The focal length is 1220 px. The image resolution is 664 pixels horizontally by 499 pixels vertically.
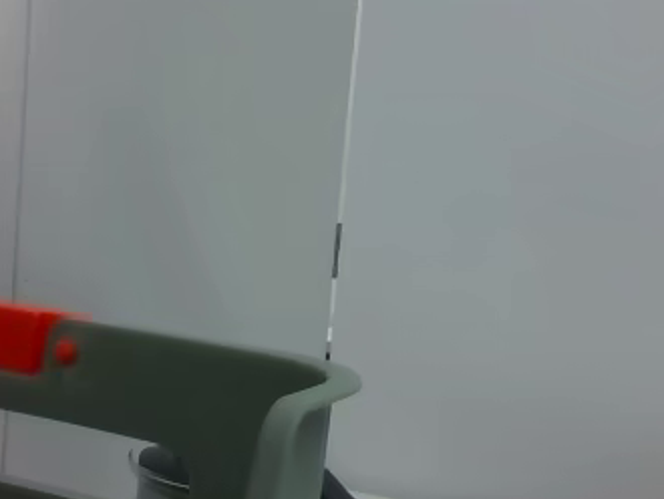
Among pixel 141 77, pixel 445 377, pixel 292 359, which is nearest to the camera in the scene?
pixel 292 359

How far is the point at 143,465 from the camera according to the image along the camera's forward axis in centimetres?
53.5

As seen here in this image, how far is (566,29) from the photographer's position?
0.882 m

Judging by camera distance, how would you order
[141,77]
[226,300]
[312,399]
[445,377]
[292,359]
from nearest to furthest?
1. [312,399]
2. [292,359]
3. [141,77]
4. [226,300]
5. [445,377]

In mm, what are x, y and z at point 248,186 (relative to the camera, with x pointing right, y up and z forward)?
(-55, 42, 813)

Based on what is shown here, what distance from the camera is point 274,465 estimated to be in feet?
0.981

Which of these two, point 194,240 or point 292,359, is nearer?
point 292,359

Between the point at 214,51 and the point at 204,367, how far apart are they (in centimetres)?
39.4

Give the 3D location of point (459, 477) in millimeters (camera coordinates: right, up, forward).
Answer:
(95, -170, 918)

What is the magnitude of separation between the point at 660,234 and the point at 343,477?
0.299m

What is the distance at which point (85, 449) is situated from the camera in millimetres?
669

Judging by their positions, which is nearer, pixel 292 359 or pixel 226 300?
pixel 292 359

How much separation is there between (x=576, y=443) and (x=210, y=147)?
0.345m

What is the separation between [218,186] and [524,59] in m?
0.257

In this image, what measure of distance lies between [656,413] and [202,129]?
1.232ft

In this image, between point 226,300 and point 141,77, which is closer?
point 141,77

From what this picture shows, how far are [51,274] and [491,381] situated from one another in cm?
39.4

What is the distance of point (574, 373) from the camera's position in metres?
0.887

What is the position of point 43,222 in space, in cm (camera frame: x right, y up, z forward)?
(-14.7, 1.4, 61.6)

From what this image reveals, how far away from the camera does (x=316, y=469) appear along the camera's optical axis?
13.28 inches

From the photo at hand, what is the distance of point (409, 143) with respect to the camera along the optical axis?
36.40 inches

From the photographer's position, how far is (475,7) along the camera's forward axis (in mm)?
903

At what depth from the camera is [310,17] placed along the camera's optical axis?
872 millimetres
